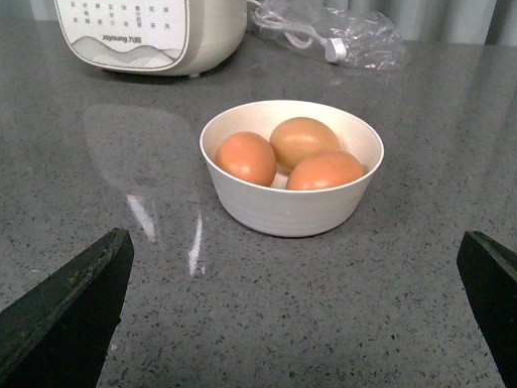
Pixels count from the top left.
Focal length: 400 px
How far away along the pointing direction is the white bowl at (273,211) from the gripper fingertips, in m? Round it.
Approximately 0.10 metres
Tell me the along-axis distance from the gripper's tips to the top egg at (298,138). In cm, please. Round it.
Approximately 17 centimetres
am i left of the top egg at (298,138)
Yes
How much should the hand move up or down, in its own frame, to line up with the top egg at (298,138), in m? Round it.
Down 0.06 metres
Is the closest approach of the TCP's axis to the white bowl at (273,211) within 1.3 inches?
No
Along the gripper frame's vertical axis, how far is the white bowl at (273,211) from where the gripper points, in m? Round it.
Down 0.07 metres
